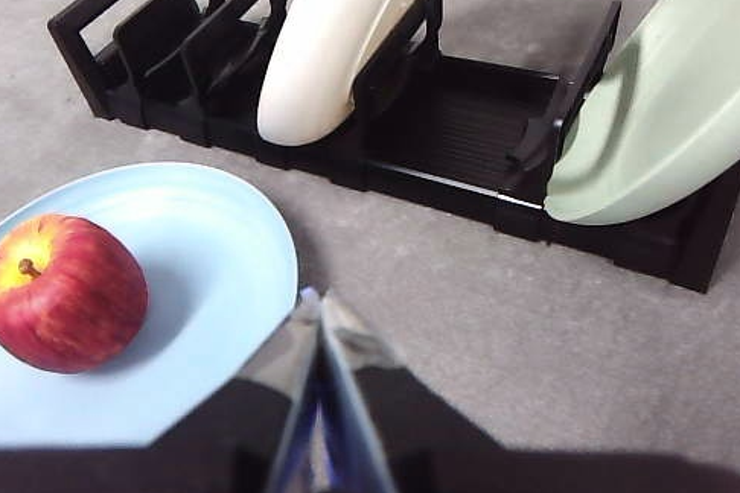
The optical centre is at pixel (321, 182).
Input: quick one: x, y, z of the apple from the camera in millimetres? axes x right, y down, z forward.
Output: (-112, 50, 299)
